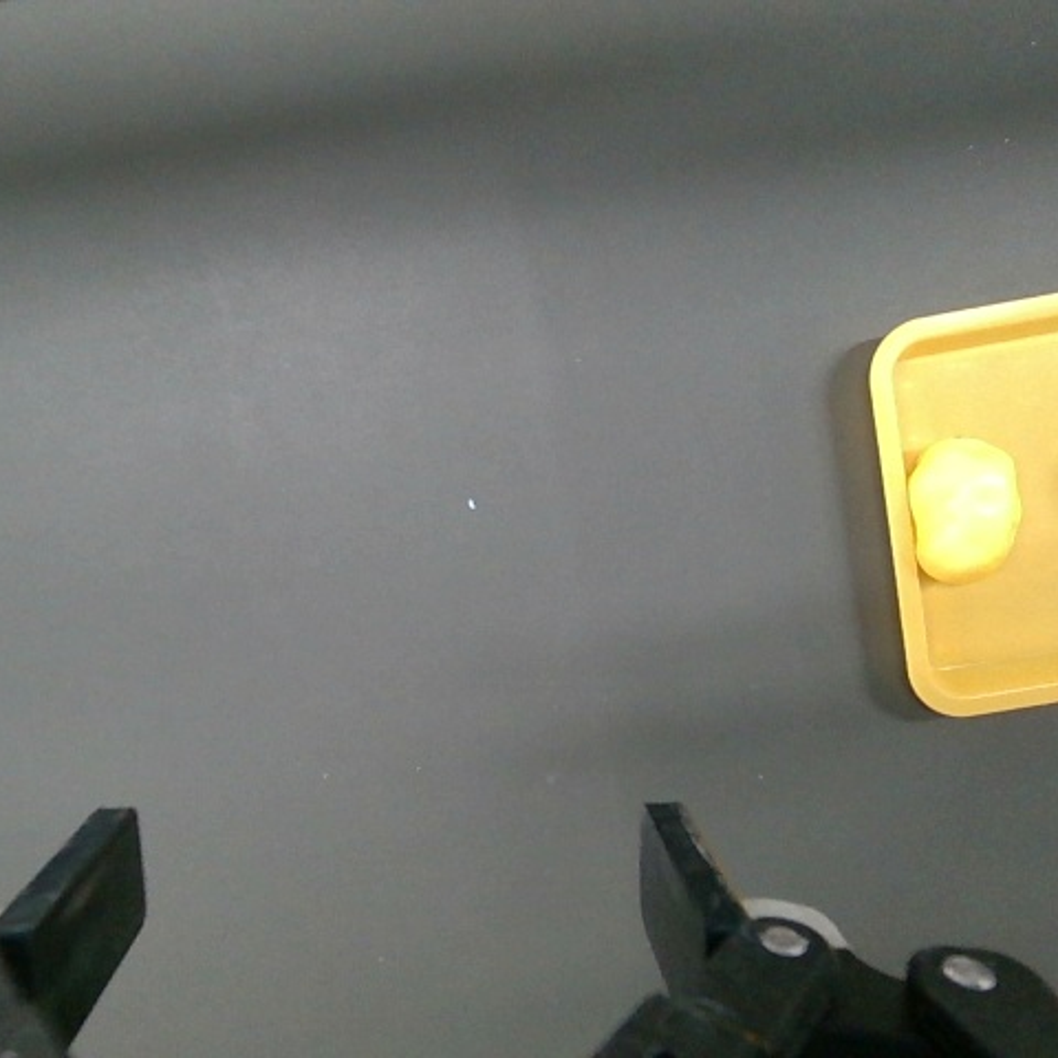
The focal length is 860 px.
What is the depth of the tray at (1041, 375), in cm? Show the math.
Physical size ≈ 26.1 cm
Edges: (1003, 304), (1056, 701)
Size in the image = √((1056 − 1003)² + (701 − 304)²) = 401 px
Depth = focal length × physical size ÷ size in the image = 860 × 26.1 ÷ 401 = 56.0 cm
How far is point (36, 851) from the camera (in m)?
0.624
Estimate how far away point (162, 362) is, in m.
0.588
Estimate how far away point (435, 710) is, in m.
0.602
